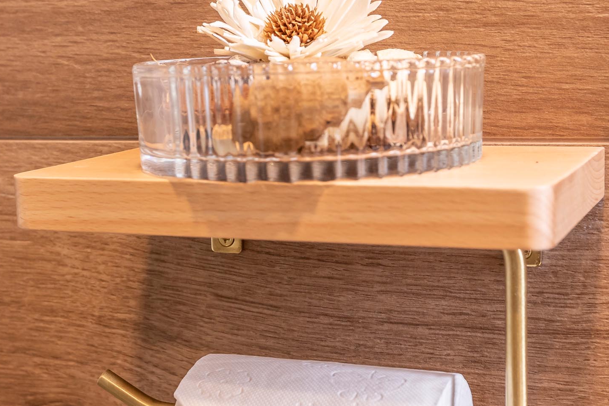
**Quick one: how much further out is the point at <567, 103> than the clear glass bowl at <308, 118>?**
9.1 cm.

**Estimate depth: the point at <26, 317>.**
63.3 cm.

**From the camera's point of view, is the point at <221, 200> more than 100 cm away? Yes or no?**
No.

